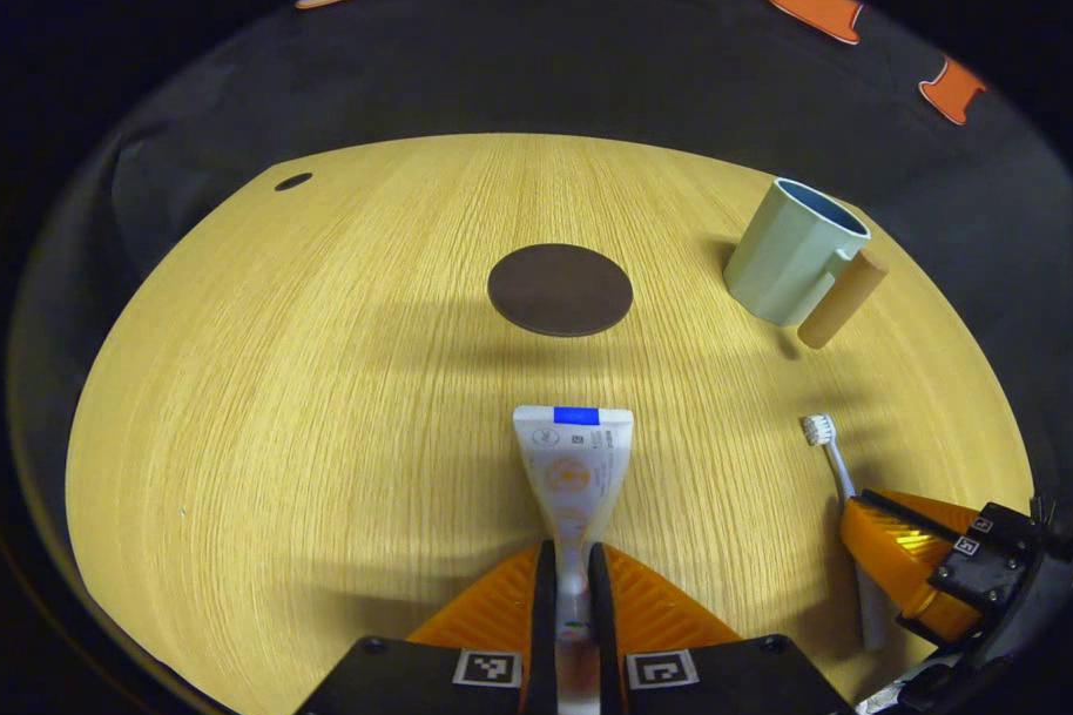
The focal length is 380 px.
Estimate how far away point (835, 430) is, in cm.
21.2
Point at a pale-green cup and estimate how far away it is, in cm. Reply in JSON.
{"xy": [789, 255], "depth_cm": 20.3}
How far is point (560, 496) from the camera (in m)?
0.135
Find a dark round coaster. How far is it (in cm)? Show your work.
Location: (560, 291)
Opposite edges: (487, 290), (632, 290)
Span in pixels = 632 - 487 = 145 px
Real span: about 9.7 cm
Distance = focal length * real span / span in pixels = 380 * 9.7 / 145 = 25.4 cm
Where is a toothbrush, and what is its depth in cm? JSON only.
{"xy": [830, 454], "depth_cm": 19.5}
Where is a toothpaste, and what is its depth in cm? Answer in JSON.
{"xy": [572, 466], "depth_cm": 14.2}
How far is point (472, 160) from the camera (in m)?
0.344
